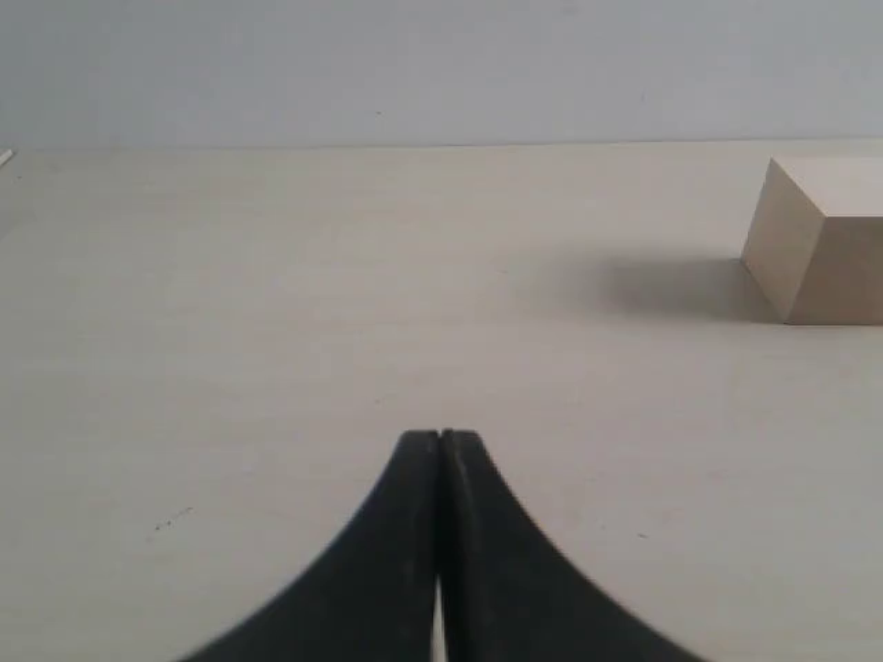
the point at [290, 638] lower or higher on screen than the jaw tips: lower
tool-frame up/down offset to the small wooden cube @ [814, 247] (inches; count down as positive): 1.5
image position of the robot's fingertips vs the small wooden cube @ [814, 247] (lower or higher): lower
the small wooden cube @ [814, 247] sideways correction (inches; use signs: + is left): -8.6
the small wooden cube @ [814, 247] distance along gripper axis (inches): 11.2
